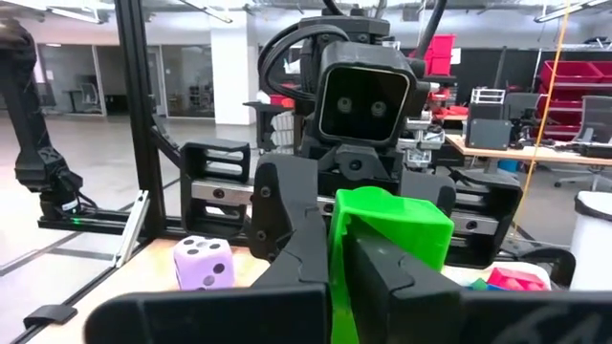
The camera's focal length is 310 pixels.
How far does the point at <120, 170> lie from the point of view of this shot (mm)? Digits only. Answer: 3481
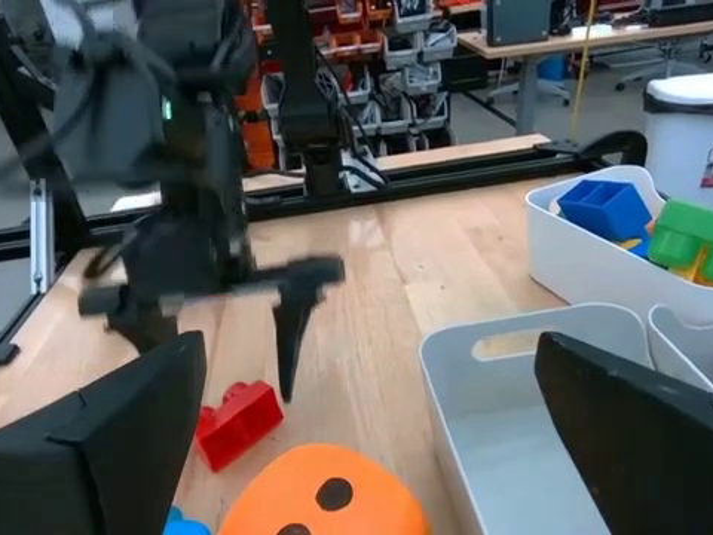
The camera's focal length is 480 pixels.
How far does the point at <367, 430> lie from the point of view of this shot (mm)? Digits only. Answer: 344
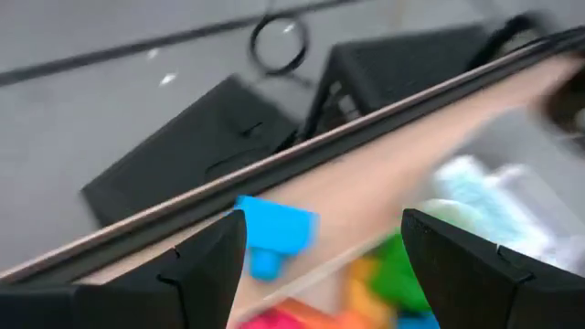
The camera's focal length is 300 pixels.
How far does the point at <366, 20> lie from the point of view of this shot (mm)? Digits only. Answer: 1783
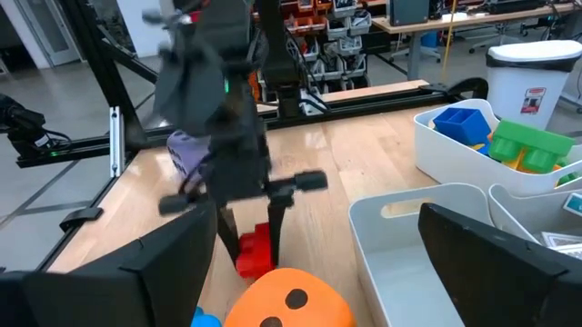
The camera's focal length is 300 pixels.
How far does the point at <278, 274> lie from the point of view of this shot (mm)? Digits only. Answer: 238
